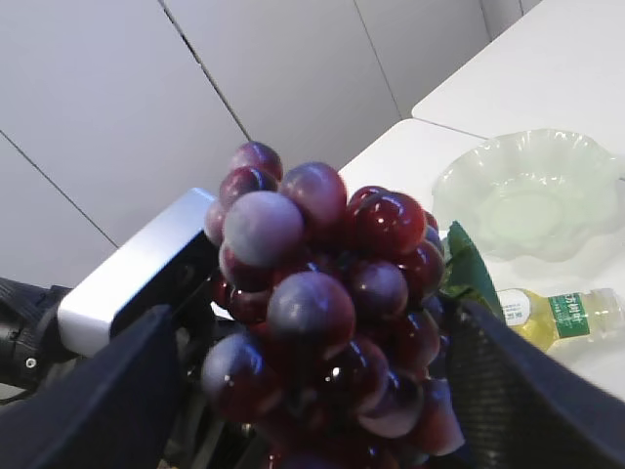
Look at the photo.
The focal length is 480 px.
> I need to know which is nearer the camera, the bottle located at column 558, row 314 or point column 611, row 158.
The bottle located at column 558, row 314
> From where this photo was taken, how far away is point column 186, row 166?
Approx. 47.7 in
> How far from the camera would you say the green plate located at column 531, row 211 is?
Approx. 25.1 in
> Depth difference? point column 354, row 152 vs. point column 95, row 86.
Approx. 15.4 in
